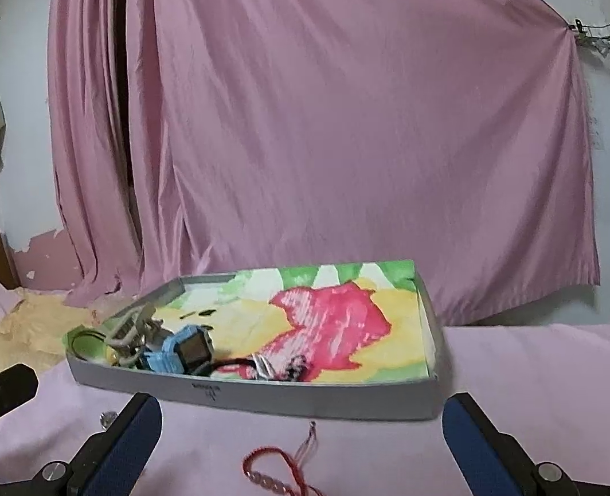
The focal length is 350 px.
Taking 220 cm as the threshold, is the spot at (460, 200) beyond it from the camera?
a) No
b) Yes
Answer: a)
